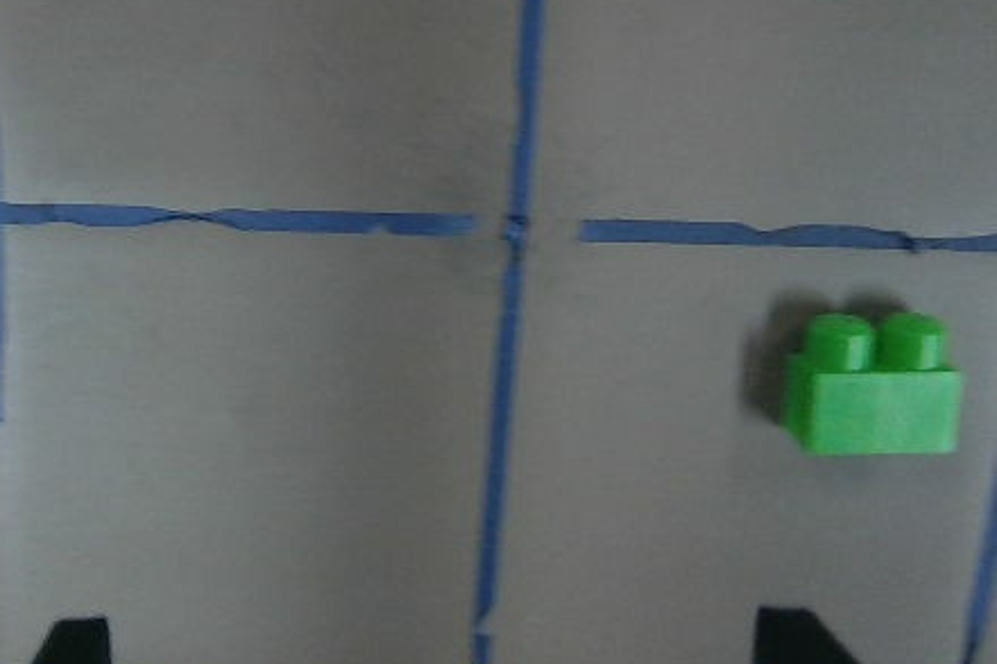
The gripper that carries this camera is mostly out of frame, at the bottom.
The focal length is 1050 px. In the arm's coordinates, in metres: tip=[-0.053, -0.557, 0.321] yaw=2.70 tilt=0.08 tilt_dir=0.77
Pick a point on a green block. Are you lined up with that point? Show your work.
Green block: at (871, 393)
Spot straight below the gripper: (397, 267)
Gap right in the picture ~ 0.205 m
Gap up in the picture ~ -0.053 m
Picture right, in the arm's axes = (cos(yaw), sin(yaw)) = (cos(2.70), sin(2.70)) = (-0.904, 0.427)
Picture up, in the arm's axes = (-sin(yaw), cos(yaw)) = (-0.427, -0.904)
Move = gap right * picture right + gap up * picture up = 0.205 * (-0.904, 0.427) + (-0.053) * (-0.427, -0.904) = (-0.163, 0.135) m
Target = tip + move = (-0.053, -0.557) + (-0.163, 0.135) = (-0.216, -0.422) m
Distance to move = sqrt((-0.163)**2 + 0.135**2) = 0.212 m
Lined up (within 0.02 m)? 0.212 >= 0.02, so no
